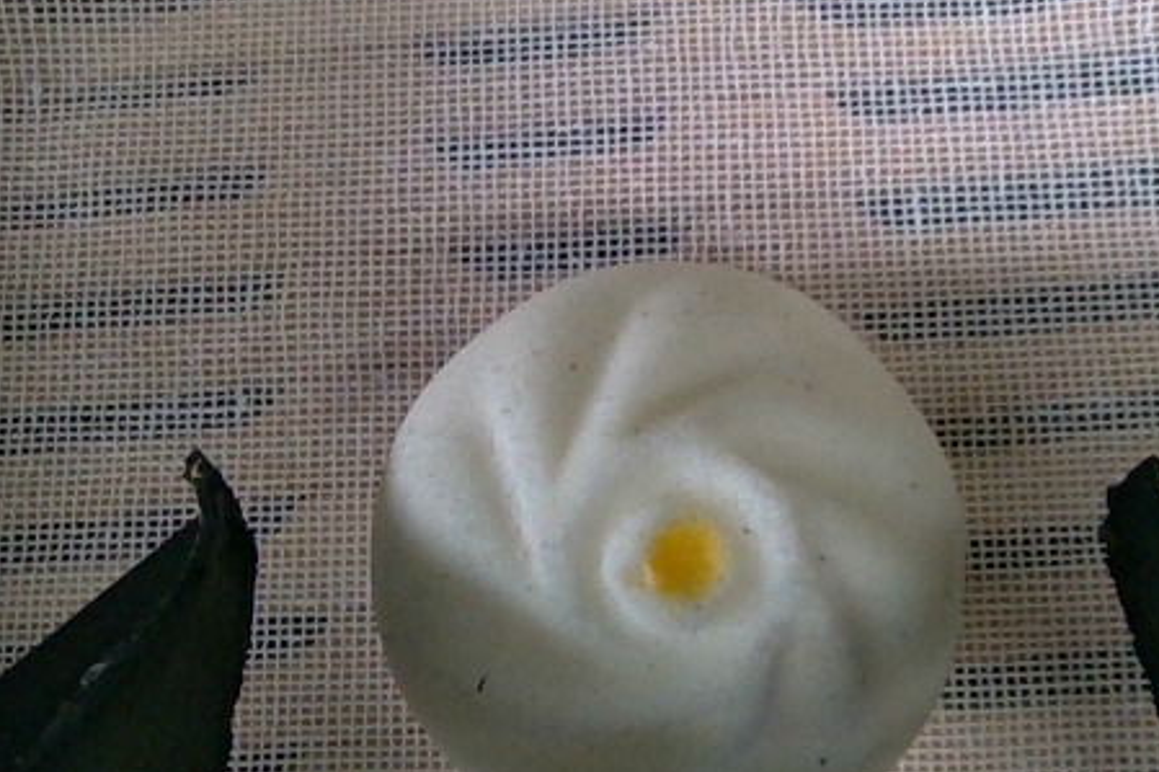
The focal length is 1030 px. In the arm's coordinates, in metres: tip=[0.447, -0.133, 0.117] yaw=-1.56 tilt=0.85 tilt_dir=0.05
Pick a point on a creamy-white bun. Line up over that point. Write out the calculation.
Creamy-white bun: pixel (651, 724)
Going straight down, the gripper lands at: (661, 524)
Gap right in the picture ≈ -0.002 m
Gap up in the picture ≈ -0.018 m
Picture right, in the arm's axes = (cos(yaw), sin(yaw)) = (cos(-1.56), sin(-1.56)) = (0.011, -1.000)
Picture up, in the arm's axes = (-sin(yaw), cos(yaw)) = (1.000, 0.011)
Move = gap right × picture right + gap up × picture up = -0.002 × (0.011, -1.000) + (-0.018) × (1.000, 0.011) = (-0.018, 0.002) m
Target = tip + move = (0.447, -0.133) + (-0.018, 0.002) = (0.429, -0.131) m
Length of the move = √((-0.018)² + 0.002²) = 0.018 m
Lined up already (within 0.02 m)? 0.018 < 0.02, so yes
